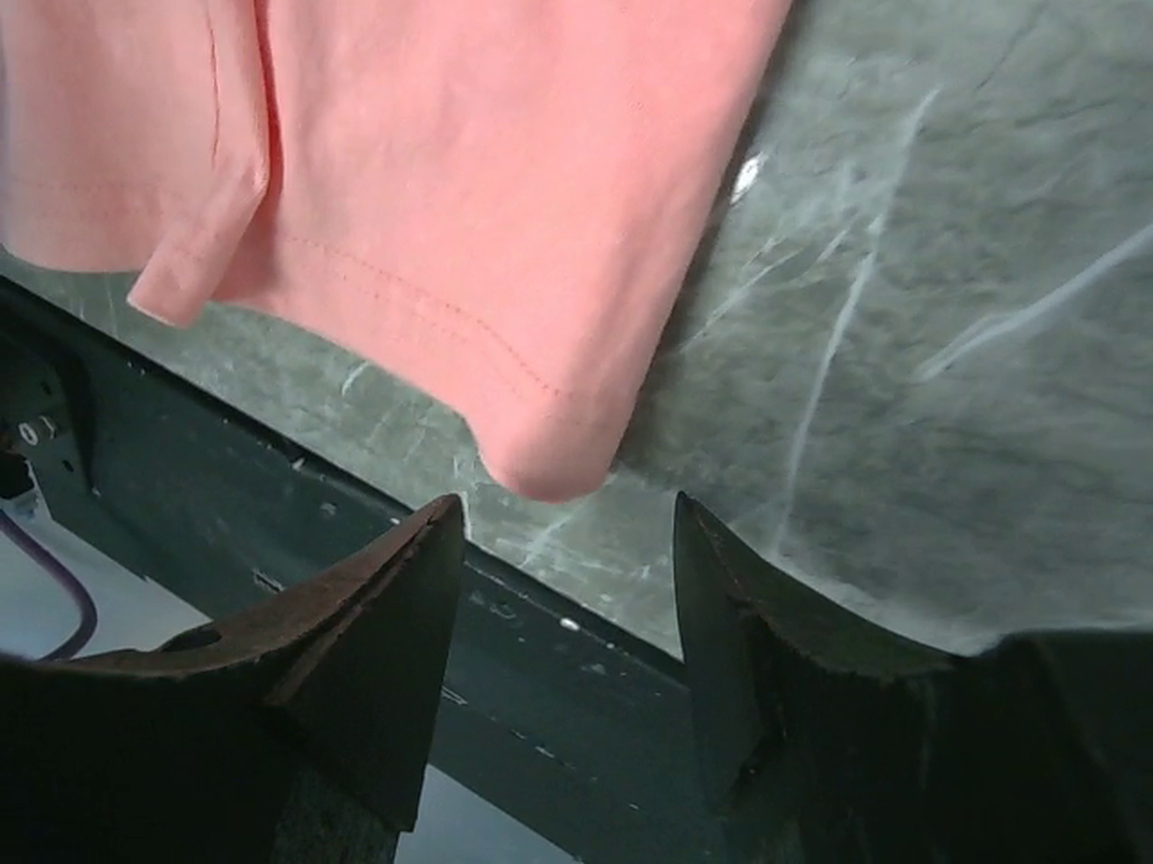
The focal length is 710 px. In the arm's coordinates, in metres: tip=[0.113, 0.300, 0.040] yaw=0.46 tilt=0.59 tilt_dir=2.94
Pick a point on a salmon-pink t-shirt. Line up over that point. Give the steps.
Salmon-pink t-shirt: pixel (489, 216)
Spot straight below the gripper: (598, 481)
Gap right in the picture ~ -0.029 m
Gap up in the picture ~ 0.054 m
Picture right, in the arm's axes = (cos(yaw), sin(yaw)) = (cos(0.46), sin(0.46)) = (0.896, 0.444)
Picture up, in the arm's axes = (-sin(yaw), cos(yaw)) = (-0.444, 0.896)
Move = gap right * picture right + gap up * picture up = -0.029 * (0.896, 0.444) + 0.054 * (-0.444, 0.896) = (-0.050, 0.036) m
Target = tip + move = (0.113, 0.300) + (-0.050, 0.036) = (0.063, 0.336) m
Distance to move = sqrt((-0.050)**2 + 0.036**2) = 0.062 m
Already lined up (within 0.02 m)? 0.062 >= 0.02, so no
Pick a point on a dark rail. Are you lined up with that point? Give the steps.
Dark rail: pixel (272, 506)
Spot straight below the gripper: (598, 481)
Gap right in the picture ~ -0.132 m
Gap up in the picture ~ -0.056 m
Picture right, in the arm's axes = (cos(yaw), sin(yaw)) = (cos(0.46), sin(0.46)) = (0.896, 0.444)
Picture up, in the arm's axes = (-sin(yaw), cos(yaw)) = (-0.444, 0.896)
Move = gap right * picture right + gap up * picture up = -0.132 * (0.896, 0.444) + (-0.056) * (-0.444, 0.896) = (-0.093, -0.109) m
Target = tip + move = (0.113, 0.300) + (-0.093, -0.109) = (0.020, 0.191) m
Distance to move = sqrt((-0.093)**2 + (-0.109)**2) = 0.143 m
Lined up (within 0.02 m)? 0.143 >= 0.02, so no
